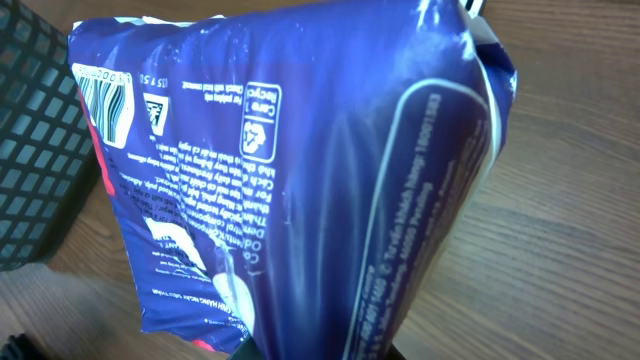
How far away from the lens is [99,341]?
461mm

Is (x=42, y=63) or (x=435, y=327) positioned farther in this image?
(x=42, y=63)

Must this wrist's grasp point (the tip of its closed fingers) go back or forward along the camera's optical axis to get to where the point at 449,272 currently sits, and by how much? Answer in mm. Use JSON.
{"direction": "forward", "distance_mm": 243}

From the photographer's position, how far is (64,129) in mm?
462

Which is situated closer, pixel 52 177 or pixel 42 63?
pixel 42 63

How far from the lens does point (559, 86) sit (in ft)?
1.149

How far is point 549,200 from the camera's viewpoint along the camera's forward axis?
325mm

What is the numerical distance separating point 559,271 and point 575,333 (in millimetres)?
54

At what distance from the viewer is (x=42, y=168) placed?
0.457 metres

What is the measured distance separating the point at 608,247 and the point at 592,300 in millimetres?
52

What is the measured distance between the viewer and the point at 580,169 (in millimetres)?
323

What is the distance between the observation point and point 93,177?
1.770 ft

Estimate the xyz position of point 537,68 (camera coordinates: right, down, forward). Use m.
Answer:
(0.249, -0.124, 0.363)

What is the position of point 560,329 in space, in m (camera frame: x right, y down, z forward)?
(0.223, 0.139, 0.295)

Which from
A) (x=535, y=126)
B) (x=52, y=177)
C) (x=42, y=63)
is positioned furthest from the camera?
(x=52, y=177)

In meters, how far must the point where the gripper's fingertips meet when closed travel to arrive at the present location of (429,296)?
0.284

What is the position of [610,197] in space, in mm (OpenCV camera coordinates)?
(283, 18, 309)

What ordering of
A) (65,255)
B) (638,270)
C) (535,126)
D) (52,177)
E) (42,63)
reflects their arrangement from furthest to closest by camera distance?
1. (65,255)
2. (52,177)
3. (42,63)
4. (535,126)
5. (638,270)

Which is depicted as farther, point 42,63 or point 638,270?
point 42,63

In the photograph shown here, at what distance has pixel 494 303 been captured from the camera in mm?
317

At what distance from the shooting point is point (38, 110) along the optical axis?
0.425 metres

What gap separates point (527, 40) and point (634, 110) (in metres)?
0.129

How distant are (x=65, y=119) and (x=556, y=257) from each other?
0.629 meters

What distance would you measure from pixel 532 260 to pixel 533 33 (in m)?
0.260

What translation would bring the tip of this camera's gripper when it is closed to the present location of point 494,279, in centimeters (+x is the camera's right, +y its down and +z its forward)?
(17.8, 6.6, 22.8)

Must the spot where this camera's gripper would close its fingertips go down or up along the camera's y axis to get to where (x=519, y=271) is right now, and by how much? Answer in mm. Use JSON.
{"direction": "down", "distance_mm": 57}

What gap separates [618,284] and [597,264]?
2.1 centimetres
